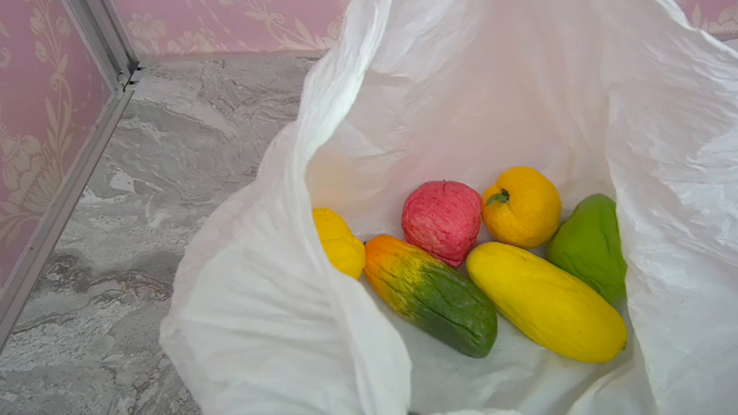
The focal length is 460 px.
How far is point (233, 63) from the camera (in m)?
0.613
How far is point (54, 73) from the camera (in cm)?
54.0
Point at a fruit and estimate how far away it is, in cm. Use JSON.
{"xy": [416, 283], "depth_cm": 33.6}
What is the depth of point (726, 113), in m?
0.194
